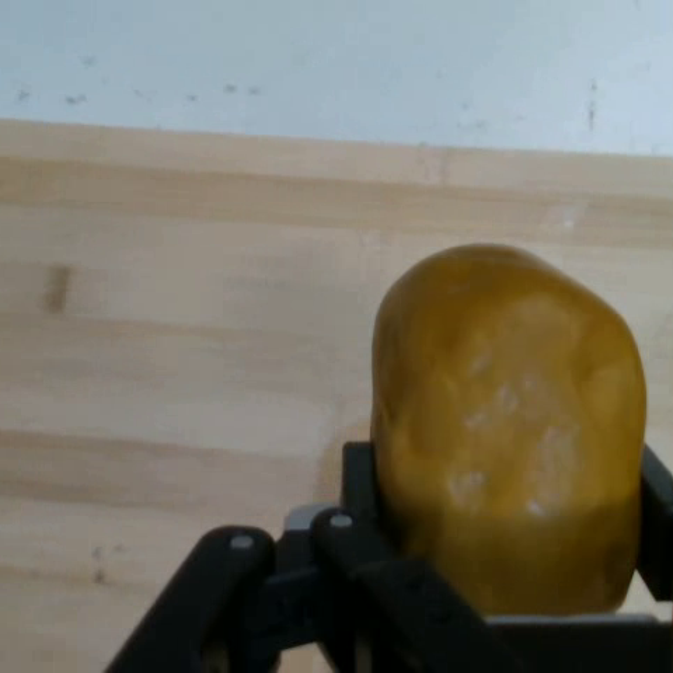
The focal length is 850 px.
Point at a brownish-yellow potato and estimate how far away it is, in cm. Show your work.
Location: (511, 389)
Edge pixels: (372, 427), (642, 432)
Size in the image = sqrt((642 - 372)**2 + (432 - 427)**2) = 270 px
Actual size ~ 5.0 cm
Depth = focal length * actual size / size in the image = 850 * 5.0 / 270 = 15.7 cm
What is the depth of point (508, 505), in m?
0.14
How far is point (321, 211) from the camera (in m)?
0.35
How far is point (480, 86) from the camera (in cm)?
38.5
